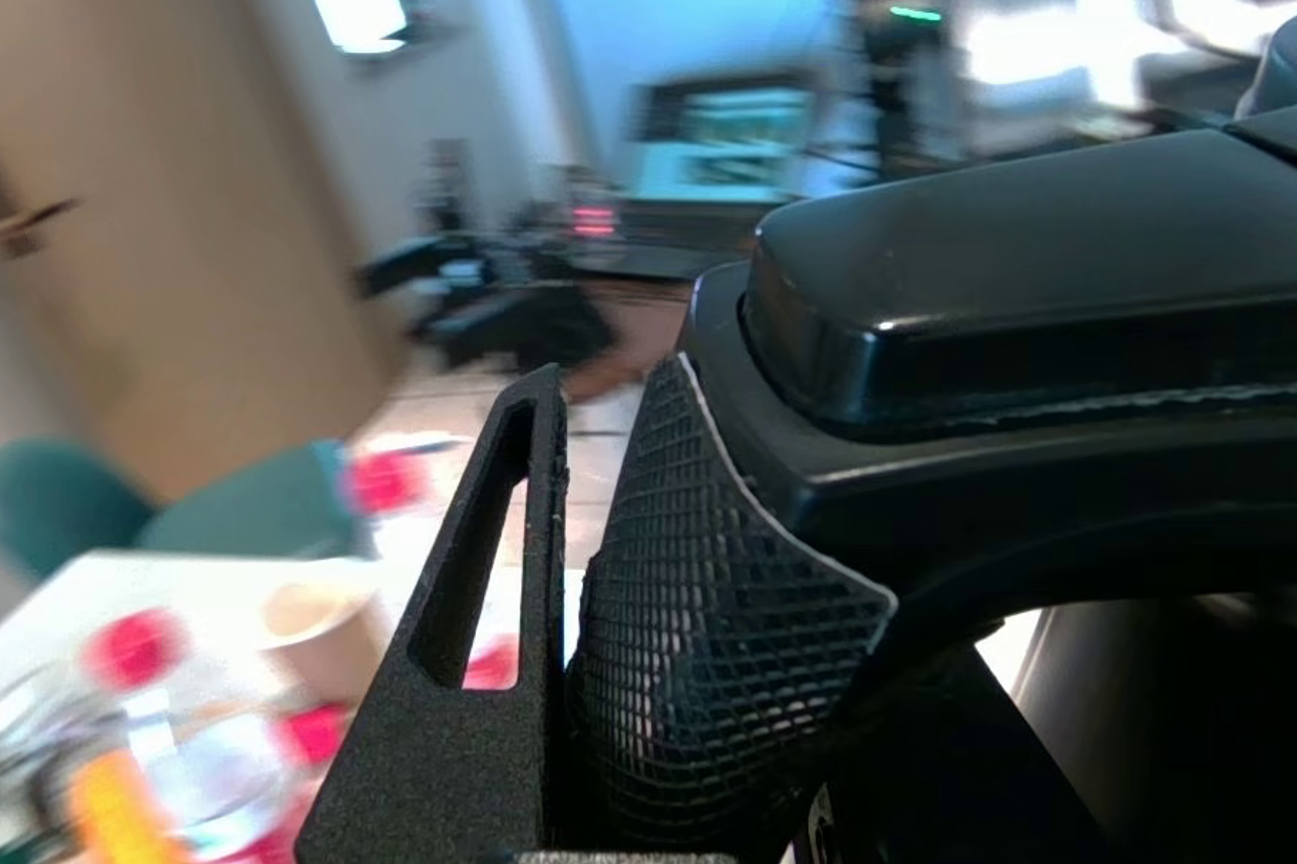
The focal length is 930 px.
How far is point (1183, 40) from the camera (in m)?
1.191
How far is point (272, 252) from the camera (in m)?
2.866
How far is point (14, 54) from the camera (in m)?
2.137
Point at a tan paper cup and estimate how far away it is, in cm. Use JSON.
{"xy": [322, 619], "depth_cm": 60.5}
